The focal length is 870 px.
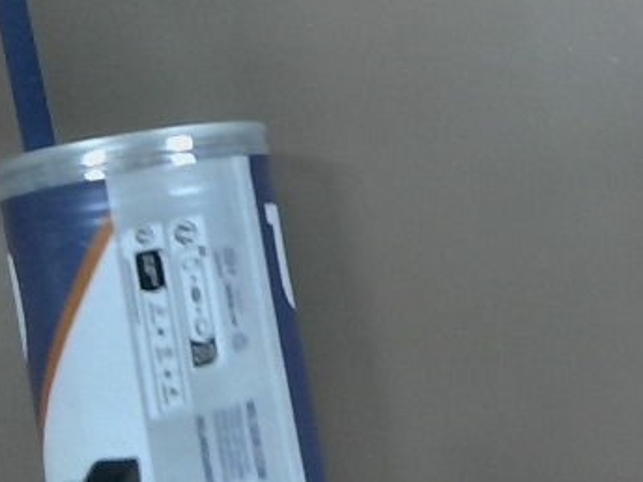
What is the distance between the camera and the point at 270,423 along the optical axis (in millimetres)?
242

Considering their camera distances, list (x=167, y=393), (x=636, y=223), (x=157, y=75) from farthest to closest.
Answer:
(x=636, y=223), (x=157, y=75), (x=167, y=393)

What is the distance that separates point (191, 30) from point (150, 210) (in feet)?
0.317

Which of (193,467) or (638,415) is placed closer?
(193,467)

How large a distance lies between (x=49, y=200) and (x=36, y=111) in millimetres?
75

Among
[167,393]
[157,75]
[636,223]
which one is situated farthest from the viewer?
[636,223]

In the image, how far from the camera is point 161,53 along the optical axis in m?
0.296

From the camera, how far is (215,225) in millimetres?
230

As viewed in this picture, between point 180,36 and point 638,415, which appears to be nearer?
point 180,36

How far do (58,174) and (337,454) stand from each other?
0.467ft

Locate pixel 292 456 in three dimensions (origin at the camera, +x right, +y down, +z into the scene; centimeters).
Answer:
(-0.8, 5.9, 24.7)

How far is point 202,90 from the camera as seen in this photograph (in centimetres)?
29.8

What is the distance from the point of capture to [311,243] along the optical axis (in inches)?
11.99

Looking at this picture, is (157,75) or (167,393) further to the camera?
(157,75)

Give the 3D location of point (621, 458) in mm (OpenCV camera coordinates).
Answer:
(109, 79, 322)

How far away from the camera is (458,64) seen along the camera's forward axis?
0.308 metres

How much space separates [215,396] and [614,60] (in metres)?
0.191

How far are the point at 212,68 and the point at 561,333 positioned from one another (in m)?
0.157

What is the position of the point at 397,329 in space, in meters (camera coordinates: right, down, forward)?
(0.027, 0.031, 0.309)

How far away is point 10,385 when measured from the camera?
0.966ft

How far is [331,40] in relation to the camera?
0.303 m

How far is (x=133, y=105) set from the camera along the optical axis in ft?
0.969

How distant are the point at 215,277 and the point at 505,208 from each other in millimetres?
126
